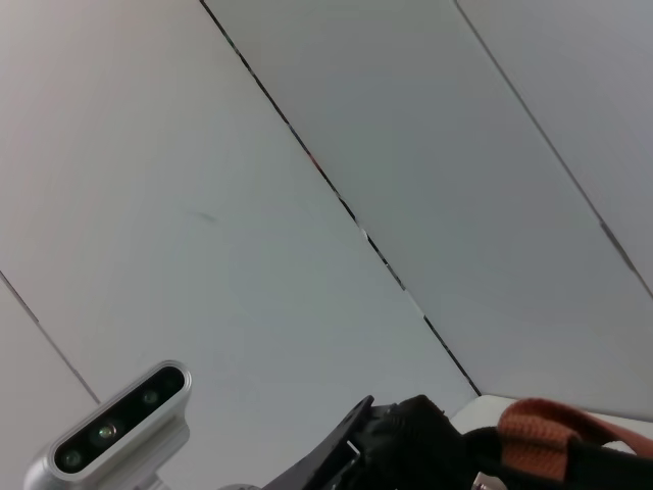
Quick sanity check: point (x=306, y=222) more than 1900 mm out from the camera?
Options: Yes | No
No
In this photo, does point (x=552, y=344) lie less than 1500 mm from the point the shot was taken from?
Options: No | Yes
Yes
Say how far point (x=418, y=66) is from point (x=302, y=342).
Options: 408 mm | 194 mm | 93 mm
408 mm
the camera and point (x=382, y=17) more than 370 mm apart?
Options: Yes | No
Yes
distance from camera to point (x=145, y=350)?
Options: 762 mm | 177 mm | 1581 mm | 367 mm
762 mm
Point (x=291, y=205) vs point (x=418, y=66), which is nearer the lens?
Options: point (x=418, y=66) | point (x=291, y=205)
point (x=418, y=66)
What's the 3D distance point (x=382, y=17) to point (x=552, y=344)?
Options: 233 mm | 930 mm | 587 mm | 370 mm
370 mm
